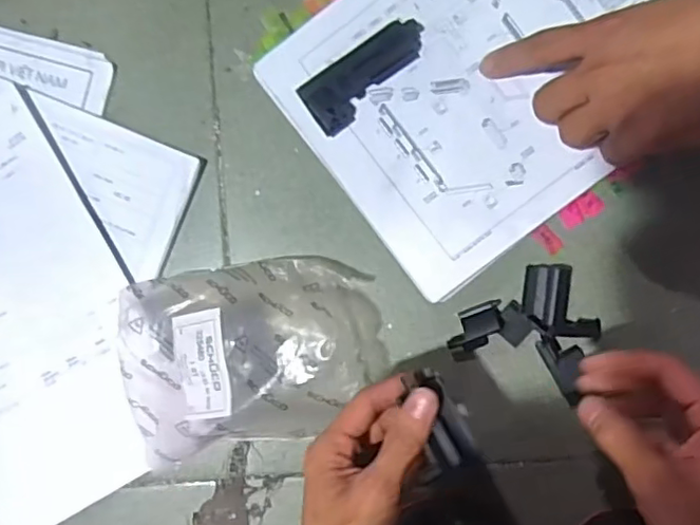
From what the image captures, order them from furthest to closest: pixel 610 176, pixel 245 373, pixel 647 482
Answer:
pixel 610 176
pixel 245 373
pixel 647 482

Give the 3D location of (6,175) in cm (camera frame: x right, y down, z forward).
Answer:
(-24.1, -6.1, 44.8)

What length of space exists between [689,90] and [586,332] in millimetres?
186

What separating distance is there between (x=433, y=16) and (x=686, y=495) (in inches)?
12.78

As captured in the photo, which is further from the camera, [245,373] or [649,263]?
[649,263]

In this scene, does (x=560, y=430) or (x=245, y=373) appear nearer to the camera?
(x=245, y=373)

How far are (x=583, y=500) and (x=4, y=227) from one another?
0.447m

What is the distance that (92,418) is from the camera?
18.14 inches

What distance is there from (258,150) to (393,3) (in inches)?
5.36

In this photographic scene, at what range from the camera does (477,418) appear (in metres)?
0.460

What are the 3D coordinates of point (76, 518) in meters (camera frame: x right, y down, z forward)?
(-0.199, 0.186, 0.461)

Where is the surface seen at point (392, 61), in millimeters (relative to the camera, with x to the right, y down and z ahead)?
(28, -135, 431)

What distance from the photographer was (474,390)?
459 mm

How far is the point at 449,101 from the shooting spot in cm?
43.7

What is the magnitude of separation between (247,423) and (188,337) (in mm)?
66

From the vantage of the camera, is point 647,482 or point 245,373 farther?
point 245,373

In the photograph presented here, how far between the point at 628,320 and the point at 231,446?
0.971 ft

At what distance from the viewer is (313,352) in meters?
0.388

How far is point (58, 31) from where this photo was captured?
456mm

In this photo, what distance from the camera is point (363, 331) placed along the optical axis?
0.458 meters

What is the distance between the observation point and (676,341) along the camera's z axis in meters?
0.445

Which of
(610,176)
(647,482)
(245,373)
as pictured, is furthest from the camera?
(610,176)

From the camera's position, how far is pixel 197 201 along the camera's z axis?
46.0 centimetres
